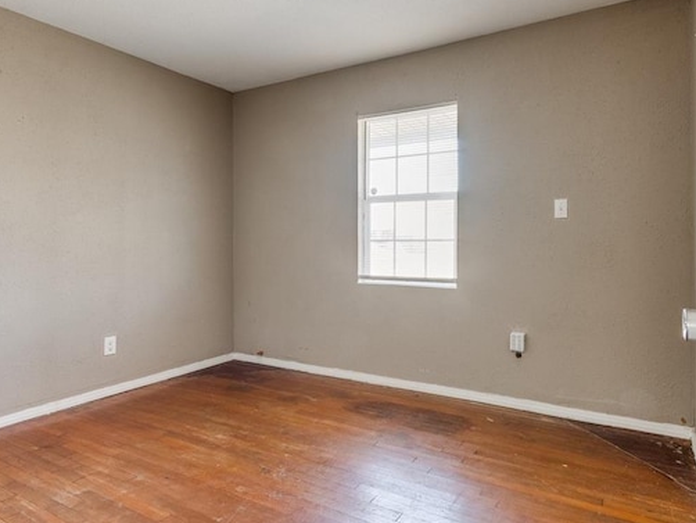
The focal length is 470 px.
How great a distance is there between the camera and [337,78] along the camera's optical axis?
3.72 meters

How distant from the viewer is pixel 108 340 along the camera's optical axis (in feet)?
10.8

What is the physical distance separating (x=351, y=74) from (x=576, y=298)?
230 cm

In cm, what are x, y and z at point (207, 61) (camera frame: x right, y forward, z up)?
(-109, 348, 154)

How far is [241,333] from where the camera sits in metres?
4.31

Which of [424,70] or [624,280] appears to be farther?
[424,70]

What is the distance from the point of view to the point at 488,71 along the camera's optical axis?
3102 mm

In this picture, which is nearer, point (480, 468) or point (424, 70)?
point (480, 468)

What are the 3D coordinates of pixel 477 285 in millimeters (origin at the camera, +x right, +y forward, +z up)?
(867, 3219, -152)

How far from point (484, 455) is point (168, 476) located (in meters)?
1.51

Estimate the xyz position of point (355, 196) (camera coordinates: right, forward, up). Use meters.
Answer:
(0.06, 3.69, 0.52)

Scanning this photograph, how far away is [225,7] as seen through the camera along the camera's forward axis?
2665mm

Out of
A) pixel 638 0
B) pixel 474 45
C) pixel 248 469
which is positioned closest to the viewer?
pixel 248 469

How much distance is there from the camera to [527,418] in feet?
9.61

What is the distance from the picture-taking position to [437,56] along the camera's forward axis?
3288 millimetres

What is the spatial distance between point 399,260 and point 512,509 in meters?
1.93

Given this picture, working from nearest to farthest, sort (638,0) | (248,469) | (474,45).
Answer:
(248,469), (638,0), (474,45)

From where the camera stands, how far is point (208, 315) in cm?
409

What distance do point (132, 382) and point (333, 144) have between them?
2.38 m

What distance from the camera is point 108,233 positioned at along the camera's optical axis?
10.7ft

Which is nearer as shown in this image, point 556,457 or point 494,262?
point 556,457

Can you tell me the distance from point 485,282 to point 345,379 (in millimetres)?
1323

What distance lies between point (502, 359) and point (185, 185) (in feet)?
9.07
